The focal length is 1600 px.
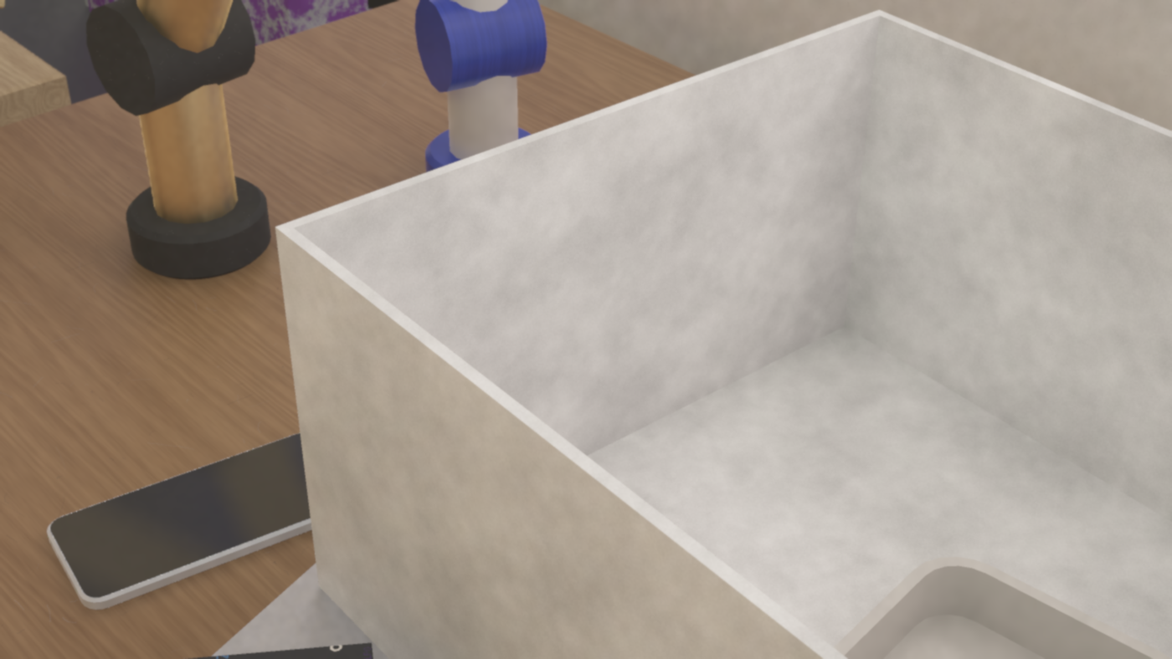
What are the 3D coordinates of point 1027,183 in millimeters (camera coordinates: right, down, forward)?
(244, -81, 882)

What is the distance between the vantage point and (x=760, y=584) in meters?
0.843

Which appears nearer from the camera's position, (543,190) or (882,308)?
(543,190)

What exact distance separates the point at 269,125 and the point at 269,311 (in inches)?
10.83

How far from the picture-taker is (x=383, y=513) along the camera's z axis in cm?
74.1

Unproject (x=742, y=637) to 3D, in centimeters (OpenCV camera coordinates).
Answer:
(5.2, 10.3, 53.6)

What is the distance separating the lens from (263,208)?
3.656ft

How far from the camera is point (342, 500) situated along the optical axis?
2.545ft

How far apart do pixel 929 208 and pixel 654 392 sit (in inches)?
7.73

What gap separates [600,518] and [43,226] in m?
0.713

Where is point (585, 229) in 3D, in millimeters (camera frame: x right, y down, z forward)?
(0, -53, 846)

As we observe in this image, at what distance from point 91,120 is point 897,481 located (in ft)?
2.429

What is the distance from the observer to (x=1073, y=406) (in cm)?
91.4

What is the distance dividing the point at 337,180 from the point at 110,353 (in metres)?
0.258

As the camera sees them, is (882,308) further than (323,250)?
Yes

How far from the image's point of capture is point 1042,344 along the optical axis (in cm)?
91.5

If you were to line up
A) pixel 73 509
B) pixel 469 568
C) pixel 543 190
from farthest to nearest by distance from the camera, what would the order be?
pixel 73 509 → pixel 543 190 → pixel 469 568

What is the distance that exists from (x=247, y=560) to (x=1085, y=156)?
0.497 meters

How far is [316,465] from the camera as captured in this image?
786mm

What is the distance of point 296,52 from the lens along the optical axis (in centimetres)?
140.8

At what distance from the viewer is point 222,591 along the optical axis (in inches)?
33.21

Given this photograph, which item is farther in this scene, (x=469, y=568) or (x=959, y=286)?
(x=959, y=286)

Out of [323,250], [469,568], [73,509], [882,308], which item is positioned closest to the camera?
[469,568]
